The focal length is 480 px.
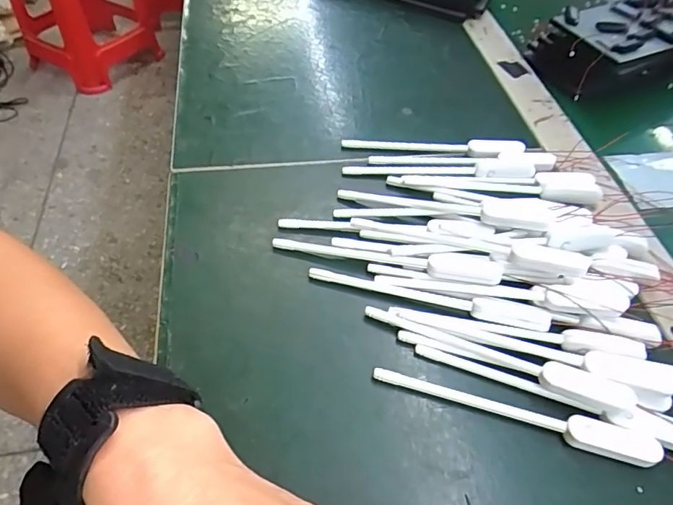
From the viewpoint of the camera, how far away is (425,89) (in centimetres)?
44.0

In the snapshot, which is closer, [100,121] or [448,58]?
[448,58]

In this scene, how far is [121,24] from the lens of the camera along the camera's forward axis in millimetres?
1688

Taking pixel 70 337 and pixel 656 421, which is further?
pixel 656 421

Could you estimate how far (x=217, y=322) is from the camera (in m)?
0.28

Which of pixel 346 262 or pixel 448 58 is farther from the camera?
pixel 448 58

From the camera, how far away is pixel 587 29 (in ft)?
1.40

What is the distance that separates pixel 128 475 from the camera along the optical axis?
0.17m

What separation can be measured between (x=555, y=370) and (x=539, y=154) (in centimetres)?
18.8

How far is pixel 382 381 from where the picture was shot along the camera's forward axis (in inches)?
10.40

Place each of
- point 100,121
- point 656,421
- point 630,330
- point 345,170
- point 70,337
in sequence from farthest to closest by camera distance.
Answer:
point 100,121
point 345,170
point 630,330
point 656,421
point 70,337

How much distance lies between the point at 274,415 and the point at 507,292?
6.14 inches

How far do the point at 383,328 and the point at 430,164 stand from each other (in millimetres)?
150

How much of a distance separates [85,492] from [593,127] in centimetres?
50.3

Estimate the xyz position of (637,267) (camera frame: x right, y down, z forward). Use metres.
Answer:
(0.191, 0.009, 0.304)

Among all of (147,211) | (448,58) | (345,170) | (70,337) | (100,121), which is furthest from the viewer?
(100,121)

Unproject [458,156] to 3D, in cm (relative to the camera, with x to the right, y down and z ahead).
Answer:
(9.5, -7.5, 37.6)

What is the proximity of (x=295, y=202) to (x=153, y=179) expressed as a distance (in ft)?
3.59

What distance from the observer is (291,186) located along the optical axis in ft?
1.17

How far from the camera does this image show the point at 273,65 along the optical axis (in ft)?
1.47

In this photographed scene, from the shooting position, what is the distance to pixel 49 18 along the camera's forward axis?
1452 millimetres

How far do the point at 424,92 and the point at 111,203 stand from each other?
1.07 meters

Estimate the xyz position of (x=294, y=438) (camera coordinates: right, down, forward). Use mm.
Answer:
(-21, 96, 247)
